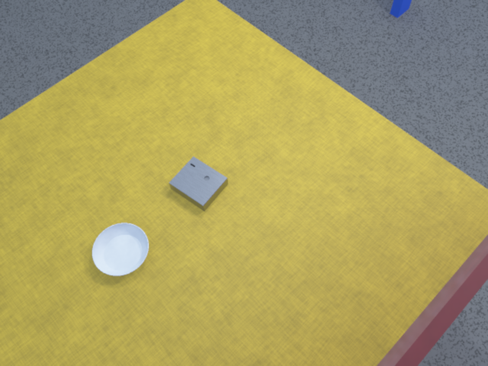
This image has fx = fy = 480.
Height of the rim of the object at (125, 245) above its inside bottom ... 0.021 m
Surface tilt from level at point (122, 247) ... 0°
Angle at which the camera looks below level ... 60°
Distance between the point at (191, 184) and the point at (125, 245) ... 0.197 m
